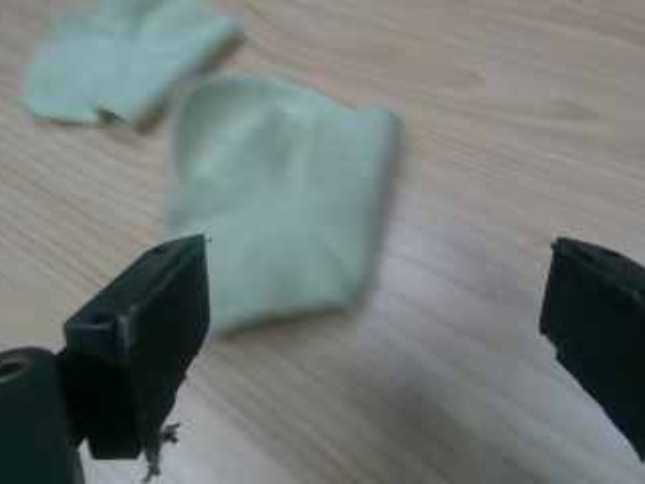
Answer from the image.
Between pixel <45, 39> and pixel <323, 180>, the nearer to the camera turns out to be pixel <323, 180>.
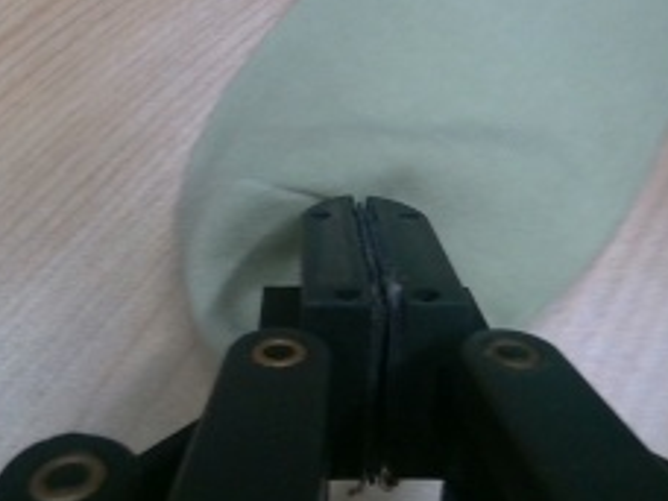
Between pixel <30, 60> and pixel <323, 265>, the nearer to the camera turns out to be pixel <323, 265>.
